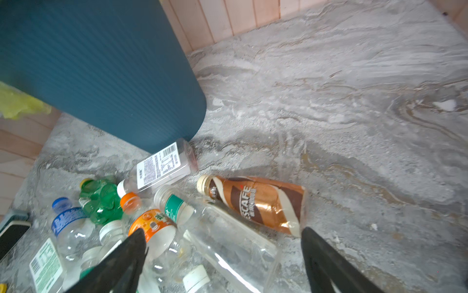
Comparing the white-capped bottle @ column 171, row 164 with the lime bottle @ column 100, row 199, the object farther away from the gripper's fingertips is the lime bottle.
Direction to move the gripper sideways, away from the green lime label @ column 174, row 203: right.
